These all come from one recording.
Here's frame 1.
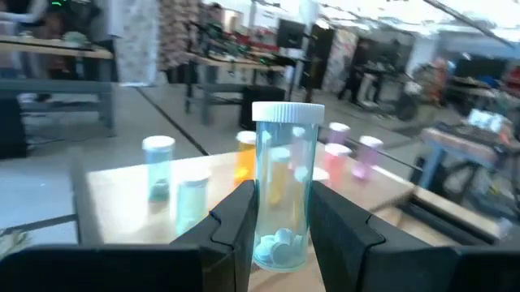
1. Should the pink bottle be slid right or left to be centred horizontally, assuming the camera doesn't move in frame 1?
left
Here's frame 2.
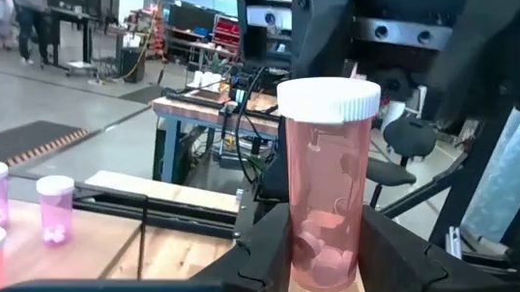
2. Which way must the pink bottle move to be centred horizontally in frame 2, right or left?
right
